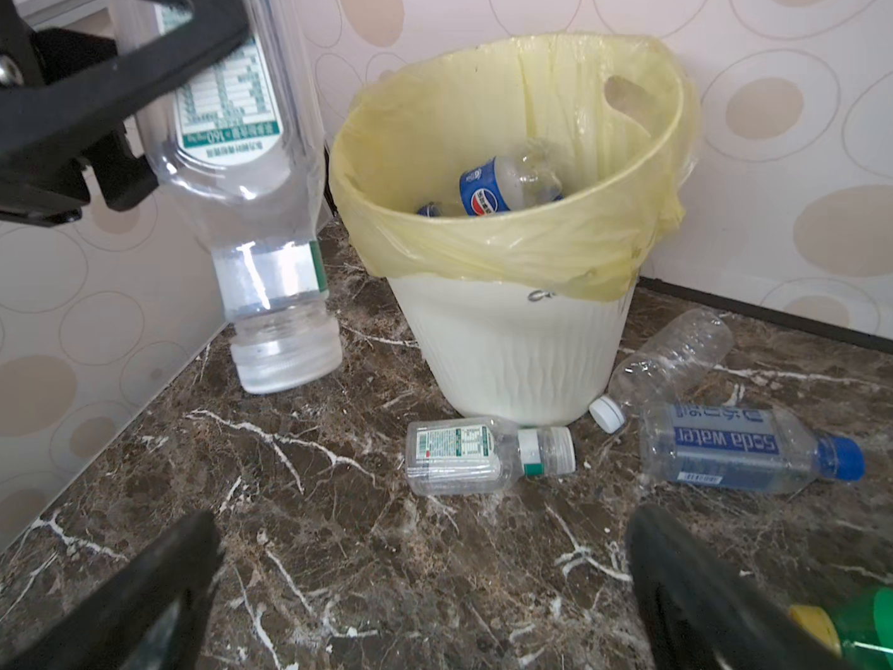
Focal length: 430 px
Query: Rejecting the object shown higher in the frame, which of the blue label at [480, 184] or the green-and-white label at [467, 442] would be chosen?
Result: The green-and-white label.
Query: Judging by the camera image, is 'the gripper is not to the right of the green-and-white label at [467, 442]' false or true?
Result: True.
